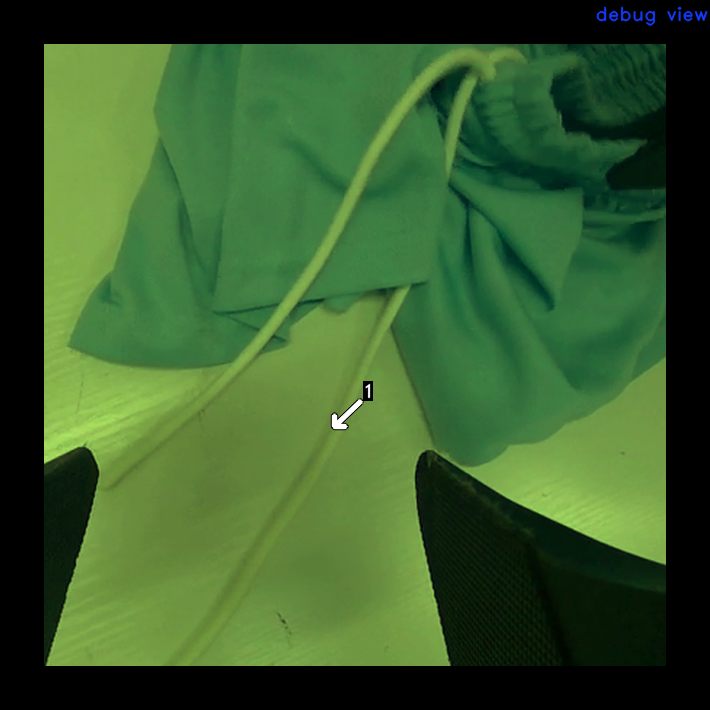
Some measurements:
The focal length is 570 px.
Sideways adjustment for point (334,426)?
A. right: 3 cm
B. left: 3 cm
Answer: A. right: 3 cm
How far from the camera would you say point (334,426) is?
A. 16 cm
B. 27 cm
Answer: B. 27 cm
